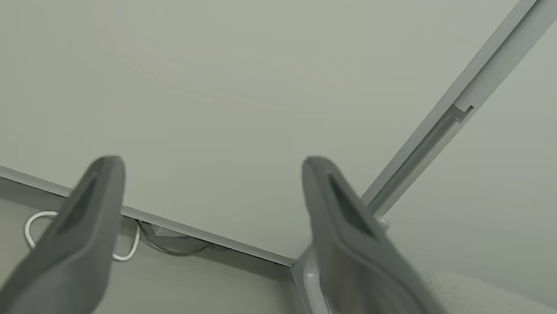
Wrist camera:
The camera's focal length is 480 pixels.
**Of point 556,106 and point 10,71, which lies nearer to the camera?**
point 10,71

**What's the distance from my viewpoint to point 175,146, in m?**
0.779

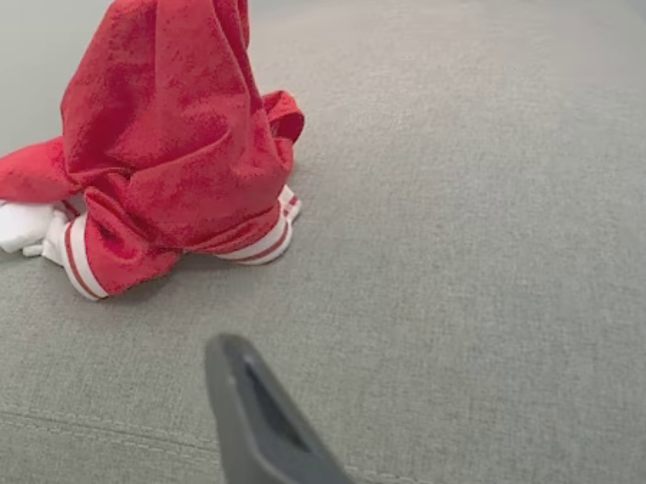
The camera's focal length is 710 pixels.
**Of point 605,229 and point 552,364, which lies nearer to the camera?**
point 552,364

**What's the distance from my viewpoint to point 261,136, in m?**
0.369

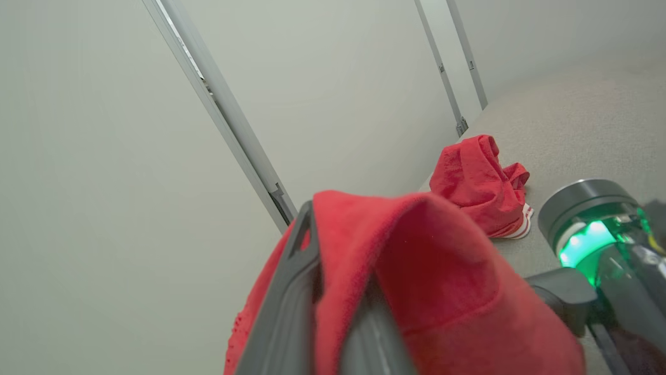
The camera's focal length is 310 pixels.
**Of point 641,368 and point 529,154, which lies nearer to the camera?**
point 641,368

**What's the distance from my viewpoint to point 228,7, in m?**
0.716

